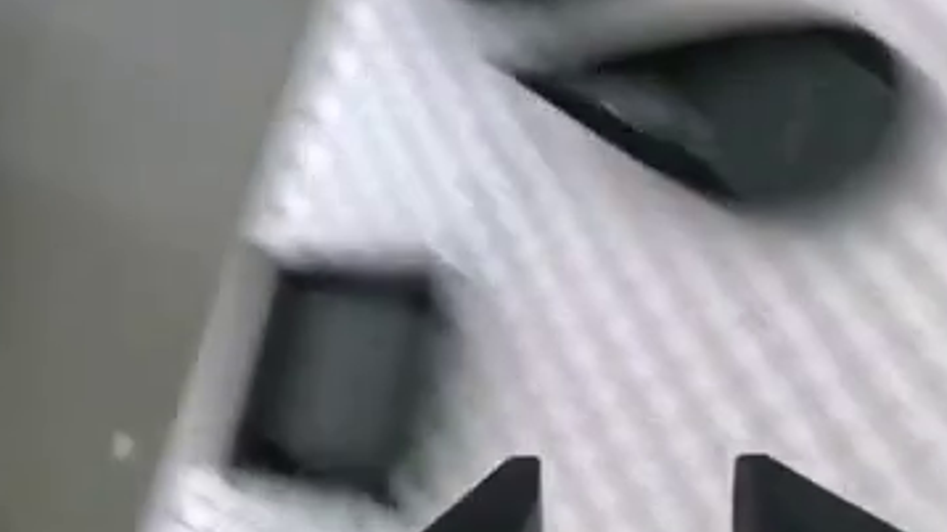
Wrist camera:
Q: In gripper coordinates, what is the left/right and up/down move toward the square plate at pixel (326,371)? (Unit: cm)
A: left 6.9 and down 2.1
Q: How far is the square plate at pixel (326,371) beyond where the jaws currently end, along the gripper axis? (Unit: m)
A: 0.100
